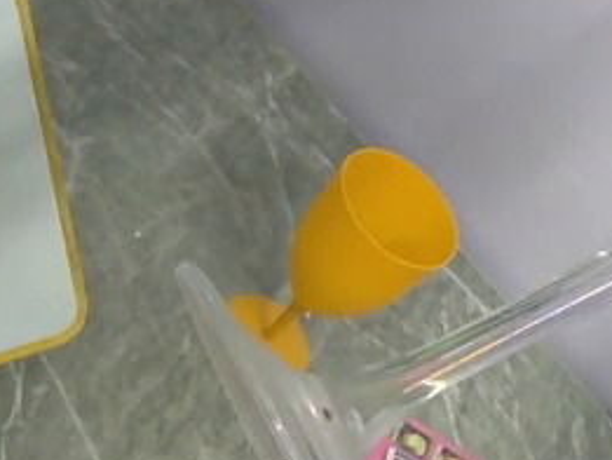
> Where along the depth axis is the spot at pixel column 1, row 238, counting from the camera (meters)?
Maybe 0.511m.
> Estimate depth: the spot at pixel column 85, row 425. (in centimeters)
Around 53.8cm.
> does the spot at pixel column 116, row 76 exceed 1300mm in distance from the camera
No
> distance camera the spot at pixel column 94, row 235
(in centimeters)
Close to 62.0cm.
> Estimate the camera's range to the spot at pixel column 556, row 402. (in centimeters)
Roughly 78.3cm.
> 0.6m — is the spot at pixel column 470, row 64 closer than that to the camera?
No
